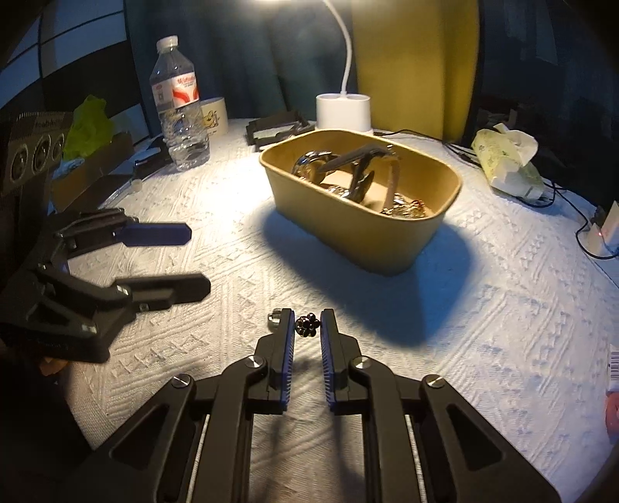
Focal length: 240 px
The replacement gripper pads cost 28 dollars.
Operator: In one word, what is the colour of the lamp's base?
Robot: White
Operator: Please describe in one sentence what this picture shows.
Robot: Black robotic grippers are positioned over a cloth-covered table that holds an open container of shiny items, a plastic bottle, a lamp and several other objects.
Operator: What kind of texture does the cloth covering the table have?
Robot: The cloth has a raised, woven-looking texture with zigzag and linear patterns.
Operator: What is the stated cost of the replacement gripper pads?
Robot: The stated cost of the replacement gripper pads is 28 dollars.
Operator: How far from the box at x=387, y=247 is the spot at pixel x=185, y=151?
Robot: 0.321m
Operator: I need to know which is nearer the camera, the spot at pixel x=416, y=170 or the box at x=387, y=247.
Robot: the box at x=387, y=247
